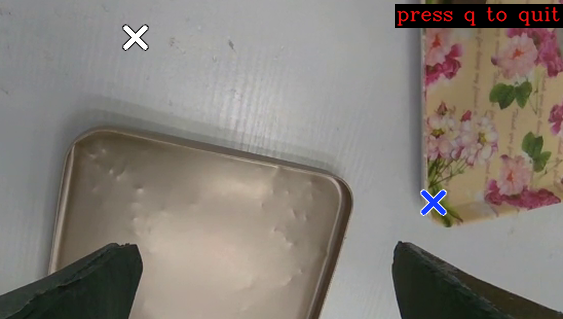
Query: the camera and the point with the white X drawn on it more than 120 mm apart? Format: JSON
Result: {"estimate": true}
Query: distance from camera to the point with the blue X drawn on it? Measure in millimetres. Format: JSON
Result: {"estimate_mm": 337}
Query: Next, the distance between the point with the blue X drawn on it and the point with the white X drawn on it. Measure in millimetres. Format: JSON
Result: {"estimate_mm": 236}
